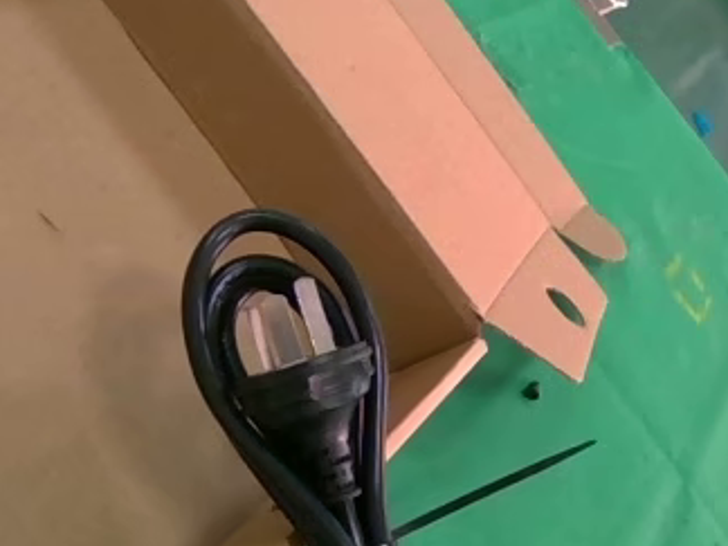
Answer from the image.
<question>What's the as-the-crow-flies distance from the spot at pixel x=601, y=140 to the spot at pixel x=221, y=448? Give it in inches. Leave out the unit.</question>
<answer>14.5</answer>
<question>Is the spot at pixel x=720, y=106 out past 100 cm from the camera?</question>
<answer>yes</answer>
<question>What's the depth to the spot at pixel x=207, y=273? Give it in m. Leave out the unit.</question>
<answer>0.241</answer>
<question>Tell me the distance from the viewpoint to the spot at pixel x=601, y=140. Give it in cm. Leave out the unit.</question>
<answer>57.0</answer>
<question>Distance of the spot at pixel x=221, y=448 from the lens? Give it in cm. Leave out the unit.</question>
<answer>29.8</answer>
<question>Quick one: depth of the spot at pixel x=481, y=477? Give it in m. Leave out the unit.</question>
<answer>0.367</answer>
